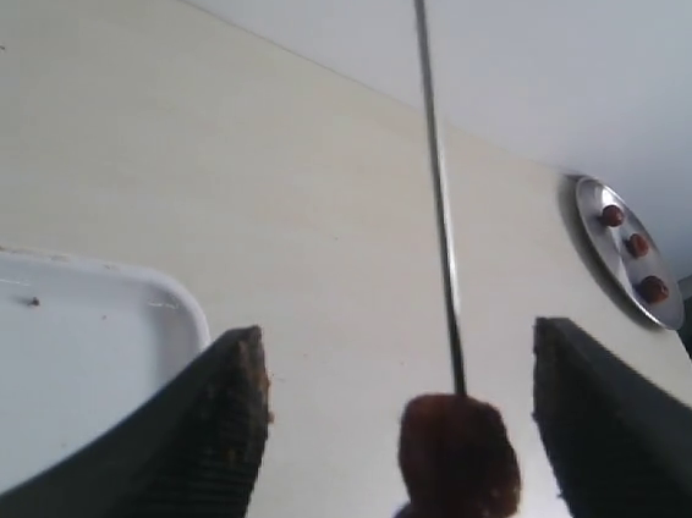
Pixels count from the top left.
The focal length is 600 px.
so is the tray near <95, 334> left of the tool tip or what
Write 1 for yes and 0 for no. 1
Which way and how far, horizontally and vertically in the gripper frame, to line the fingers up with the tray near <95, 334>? 0.122 meters left; 0.065 meters down
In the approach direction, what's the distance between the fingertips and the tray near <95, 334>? 0.115 meters
